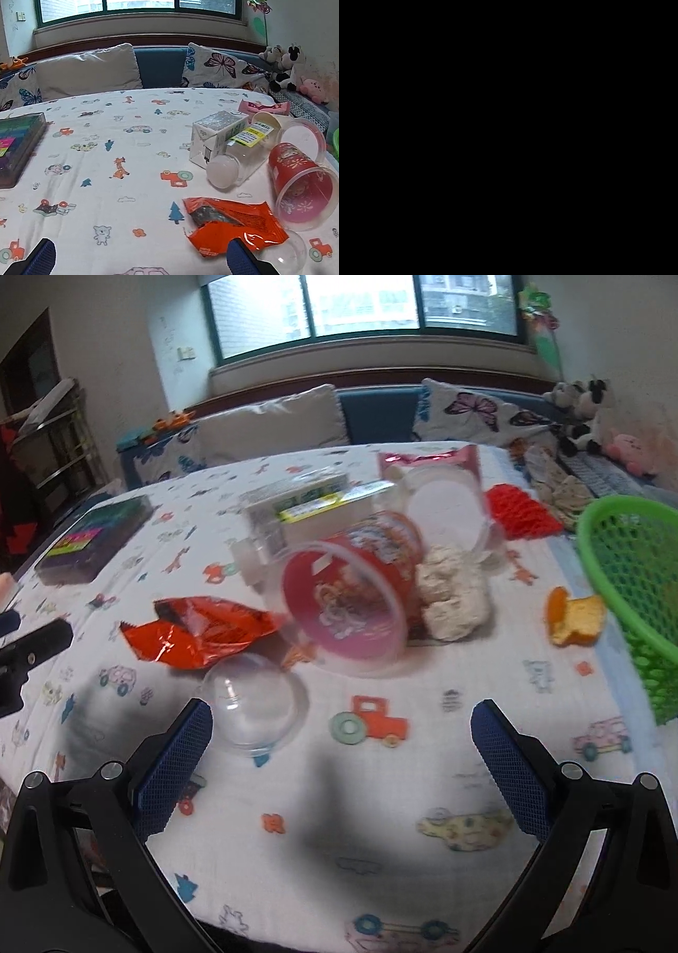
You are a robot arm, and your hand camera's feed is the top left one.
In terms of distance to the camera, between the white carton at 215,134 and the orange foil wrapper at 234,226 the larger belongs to the white carton.
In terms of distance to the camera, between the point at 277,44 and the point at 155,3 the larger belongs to the point at 155,3.
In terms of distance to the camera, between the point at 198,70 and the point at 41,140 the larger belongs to the point at 198,70.
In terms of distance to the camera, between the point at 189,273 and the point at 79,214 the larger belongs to the point at 79,214.
